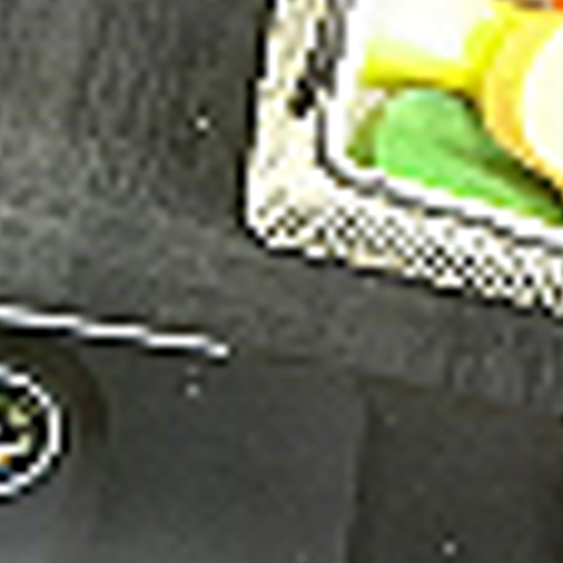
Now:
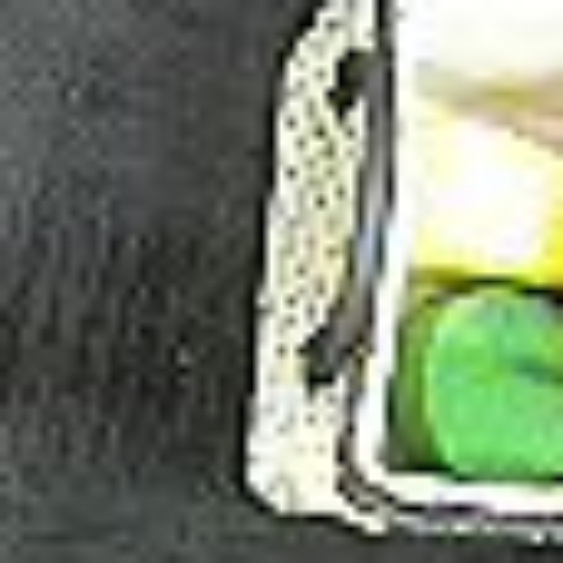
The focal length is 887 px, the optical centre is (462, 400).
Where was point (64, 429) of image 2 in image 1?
[115, 160]
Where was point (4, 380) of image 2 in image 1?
[75, 118]
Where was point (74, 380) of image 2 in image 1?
[124, 126]
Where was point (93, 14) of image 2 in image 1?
out of view
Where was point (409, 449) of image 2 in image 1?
hidden
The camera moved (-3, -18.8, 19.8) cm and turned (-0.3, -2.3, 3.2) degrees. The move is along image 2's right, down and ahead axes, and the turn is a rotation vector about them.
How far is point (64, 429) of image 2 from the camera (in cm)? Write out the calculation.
Match in image 1: (115, 160)
Lens distortion: small
With the camera's turn undone = (115, 160) rotated by (0.3, 2.3, -3.2) degrees = (142, 177)
Disparity in y = 177 - 429 = -252 px
Pixels from centre = 177 - 400 = -223 px
Depth = (focal length * move down - pixels from centre * move ahead) / disparity = (887 * (-18.8) - (-223) * 19.8) / (-252) = (-16675.6 - (-4415.4)) / (-252) = -12260.2 / (-252) = 48.7 cm
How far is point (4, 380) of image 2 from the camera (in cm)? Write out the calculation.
Match in image 1: (75, 118)
Lens distortion: small
With the camera's turn undone = (75, 118) rotated by (0.3, 2.3, -3.2) degrees = (101, 138)
Disparity in y = 138 - 380 = -242 px
Pixels from centre = 138 - 400 = -262 px
Depth = (focal length * move down - pixels from centre * move ahead) / disparity = (887 * (-18.8) - (-262) * 19.8) / (-242) = (-16675.6 - (-5187.6)) / (-242) = -11488 / (-242) = 47.5 cm
